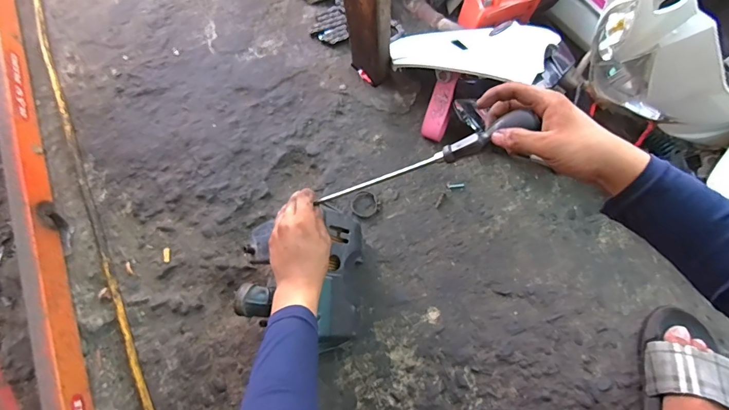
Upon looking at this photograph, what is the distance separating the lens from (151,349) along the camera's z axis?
0.65 m

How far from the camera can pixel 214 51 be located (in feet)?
2.65

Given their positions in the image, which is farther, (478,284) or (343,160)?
(343,160)

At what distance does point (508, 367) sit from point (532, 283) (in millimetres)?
141

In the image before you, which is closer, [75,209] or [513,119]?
[513,119]

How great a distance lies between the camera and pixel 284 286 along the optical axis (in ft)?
1.57

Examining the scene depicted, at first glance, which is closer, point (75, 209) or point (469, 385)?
point (469, 385)

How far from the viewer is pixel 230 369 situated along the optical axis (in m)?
0.64

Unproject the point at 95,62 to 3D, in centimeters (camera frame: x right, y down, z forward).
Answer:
(-55.6, -29.5, 81.4)

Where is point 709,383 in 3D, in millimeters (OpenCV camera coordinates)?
(474, 245, 542)

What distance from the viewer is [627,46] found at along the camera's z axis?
1.762 ft

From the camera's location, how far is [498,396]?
0.61 m

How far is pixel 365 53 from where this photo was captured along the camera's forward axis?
70.9 centimetres

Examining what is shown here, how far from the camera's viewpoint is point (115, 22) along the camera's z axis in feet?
2.74

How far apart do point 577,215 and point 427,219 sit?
259 millimetres

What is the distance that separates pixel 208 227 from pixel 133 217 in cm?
14.4

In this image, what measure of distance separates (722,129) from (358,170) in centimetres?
57.1

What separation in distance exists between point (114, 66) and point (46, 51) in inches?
5.81

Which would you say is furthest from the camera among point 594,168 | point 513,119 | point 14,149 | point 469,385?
point 14,149

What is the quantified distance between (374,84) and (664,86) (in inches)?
18.22

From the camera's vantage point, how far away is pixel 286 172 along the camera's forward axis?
29.21 inches

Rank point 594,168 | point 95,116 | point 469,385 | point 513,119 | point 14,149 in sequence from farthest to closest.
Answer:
point 95,116 → point 14,149 → point 469,385 → point 513,119 → point 594,168

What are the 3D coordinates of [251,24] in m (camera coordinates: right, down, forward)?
(-0.237, -0.379, 0.828)
